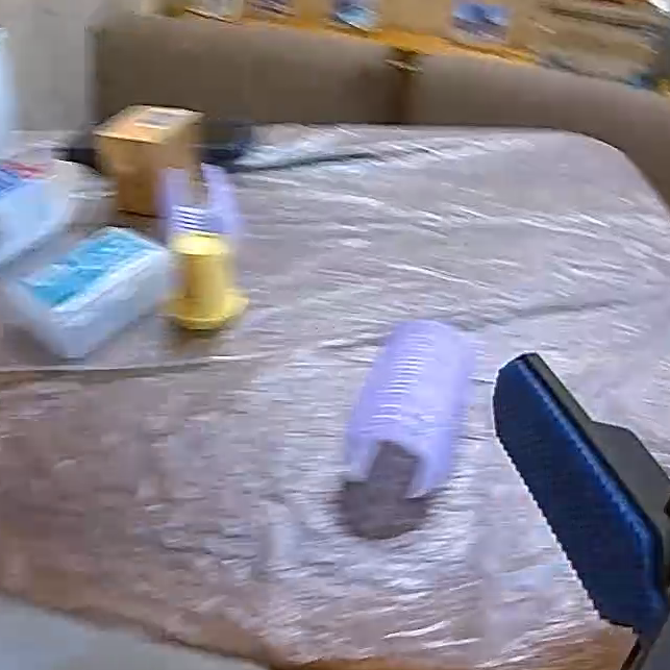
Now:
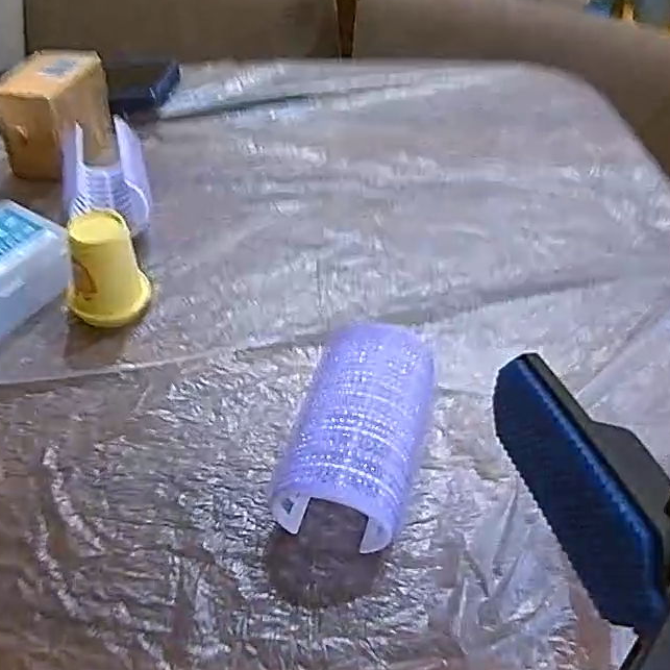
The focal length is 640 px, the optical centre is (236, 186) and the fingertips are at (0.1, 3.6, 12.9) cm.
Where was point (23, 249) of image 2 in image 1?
[131, 263]
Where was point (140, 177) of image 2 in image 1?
[226, 214]
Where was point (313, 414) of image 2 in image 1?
[374, 385]
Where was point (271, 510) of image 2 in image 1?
[337, 465]
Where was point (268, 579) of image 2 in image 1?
[333, 517]
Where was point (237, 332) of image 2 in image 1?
[312, 335]
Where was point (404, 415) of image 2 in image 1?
[445, 386]
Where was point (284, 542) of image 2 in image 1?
[347, 489]
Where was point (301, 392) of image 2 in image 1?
[364, 379]
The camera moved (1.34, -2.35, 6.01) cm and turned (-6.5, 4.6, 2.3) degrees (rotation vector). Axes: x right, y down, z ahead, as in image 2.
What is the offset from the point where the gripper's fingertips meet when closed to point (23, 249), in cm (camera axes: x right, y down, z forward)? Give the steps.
Same point in image 1: (131, 263)
Lens distortion: too large to triangulate
Depth by eye ≈ 27.8 cm
Right of the camera ≈ -9.7 cm
Down from the camera ≈ 2.8 cm
From the fingertips = (right, down, depth) - fingertips = (-9.7, 2.8, 27.8) - (0.1, 3.6, 12.9) = (-9.8, -0.8, 14.9) cm
Between the fingers? no
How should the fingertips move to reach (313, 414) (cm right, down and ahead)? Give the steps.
Same point in image 1: (374, 385)
Lens distortion: small
Corrected for the turn = (374, 385) rotated by (6.5, -4.6, -2.3) degrees = (324, 301)
Shift in y = 301 - 414 = -113 px
Pixels from centre = 301 - 186 = 115 px
Depth = (focal length · move down - pixels from centre · move ahead) / shift = (640 · (-2.35) - 115 · 6.01) / (-113) = (-1504 - 691.15) / (-113) = -2195.15 / (-113) = 19.4 cm
Right of the camera ≈ 2.4 cm
Down from the camera ≈ 7.3 cm
From the fingertips = (right, down, depth) - fingertips = (2.4, 7.3, 19.4) - (0.1, 3.6, 12.9) = (2.3, 3.7, 6.5) cm
Between the fingers? no
